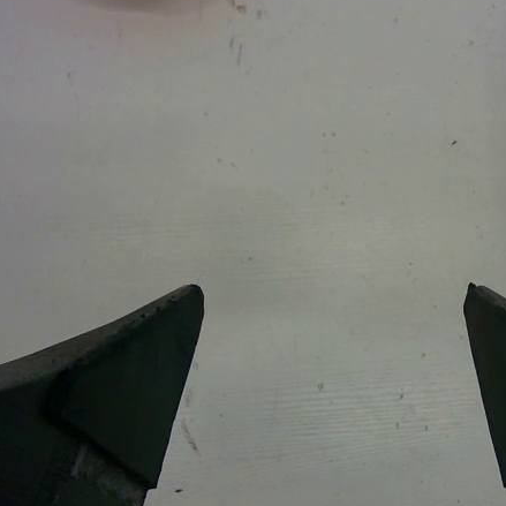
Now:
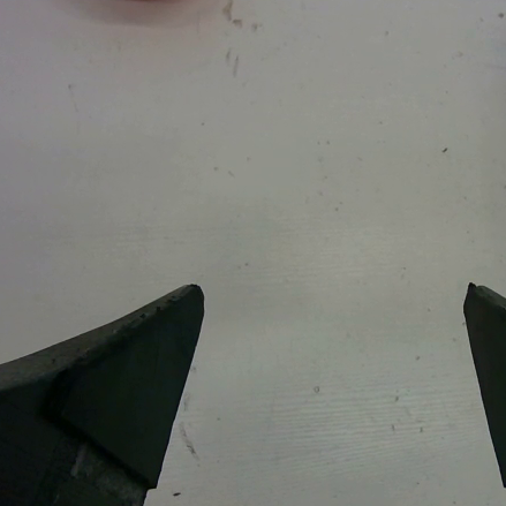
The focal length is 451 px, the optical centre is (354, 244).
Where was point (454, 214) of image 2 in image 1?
[463, 209]
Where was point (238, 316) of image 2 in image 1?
[240, 311]
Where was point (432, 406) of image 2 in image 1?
[437, 404]
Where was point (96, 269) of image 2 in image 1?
[96, 262]
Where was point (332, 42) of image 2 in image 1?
[339, 29]
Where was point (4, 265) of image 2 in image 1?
[3, 258]
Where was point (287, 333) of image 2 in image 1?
[291, 329]
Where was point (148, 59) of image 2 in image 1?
[149, 46]
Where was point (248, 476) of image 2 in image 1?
[250, 473]
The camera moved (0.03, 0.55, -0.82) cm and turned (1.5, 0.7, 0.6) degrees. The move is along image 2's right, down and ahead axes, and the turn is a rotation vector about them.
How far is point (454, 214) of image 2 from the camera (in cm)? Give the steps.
Match in image 1: (463, 209)
Lens distortion: small
Corrected for the turn = (463, 209) rotated by (-1.5, -0.7, -0.6) degrees = (457, 220)
Shift in y = 220 - 214 = 6 px, too small to triangulate
Depth: about 40.0 cm
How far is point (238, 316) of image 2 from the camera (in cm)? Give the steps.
Match in image 1: (240, 311)
Lens distortion: small
Corrected for the turn = (240, 311) rotated by (-1.5, -0.7, -0.6) degrees = (234, 325)
Shift in y = 325 - 316 = 9 px, too small to triangulate
Depth: about 34.1 cm
